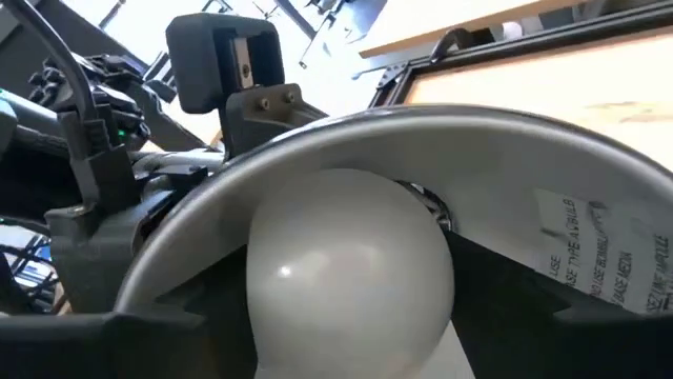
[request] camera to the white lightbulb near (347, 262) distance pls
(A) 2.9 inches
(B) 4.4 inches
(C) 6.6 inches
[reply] A
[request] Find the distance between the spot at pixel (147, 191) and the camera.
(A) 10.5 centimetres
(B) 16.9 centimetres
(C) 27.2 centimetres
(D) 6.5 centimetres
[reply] B
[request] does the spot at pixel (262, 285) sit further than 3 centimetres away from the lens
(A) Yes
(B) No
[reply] A
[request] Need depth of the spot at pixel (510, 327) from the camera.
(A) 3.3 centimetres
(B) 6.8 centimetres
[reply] B
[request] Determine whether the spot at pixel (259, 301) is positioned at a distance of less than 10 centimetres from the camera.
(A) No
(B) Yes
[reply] B
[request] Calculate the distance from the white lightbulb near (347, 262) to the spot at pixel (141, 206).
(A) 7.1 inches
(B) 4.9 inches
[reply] B
